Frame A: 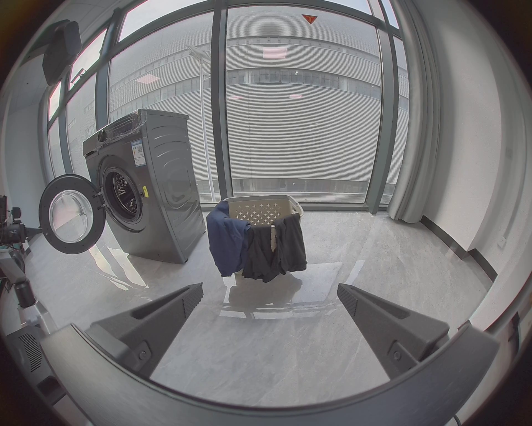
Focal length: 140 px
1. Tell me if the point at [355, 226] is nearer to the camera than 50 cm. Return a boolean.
false
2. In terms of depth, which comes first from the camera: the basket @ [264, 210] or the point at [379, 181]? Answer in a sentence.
The basket @ [264, 210] is nearer the lens.
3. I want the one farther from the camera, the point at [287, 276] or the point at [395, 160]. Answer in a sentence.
The point at [395, 160] is further.
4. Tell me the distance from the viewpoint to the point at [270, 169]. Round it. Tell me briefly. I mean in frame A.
About 128 cm from the camera.
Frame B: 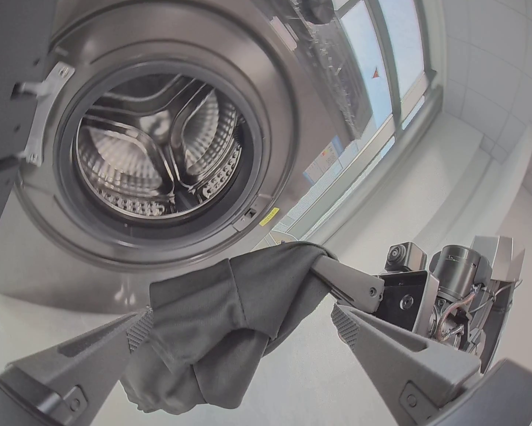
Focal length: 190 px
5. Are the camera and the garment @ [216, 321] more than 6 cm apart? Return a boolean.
true
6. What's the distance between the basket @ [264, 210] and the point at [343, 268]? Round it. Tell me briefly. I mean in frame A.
Best guess: 58 cm.
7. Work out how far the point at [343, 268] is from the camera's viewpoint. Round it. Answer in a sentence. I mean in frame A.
Its depth is about 74 cm.
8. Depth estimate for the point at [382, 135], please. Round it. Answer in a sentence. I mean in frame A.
I'd say 102 cm.
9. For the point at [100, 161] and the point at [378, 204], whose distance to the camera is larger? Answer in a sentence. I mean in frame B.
The point at [378, 204] is deeper.
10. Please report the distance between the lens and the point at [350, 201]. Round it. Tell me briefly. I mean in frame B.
Looks like 212 cm.
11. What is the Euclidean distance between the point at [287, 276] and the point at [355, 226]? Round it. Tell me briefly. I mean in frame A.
Approximately 82 cm.
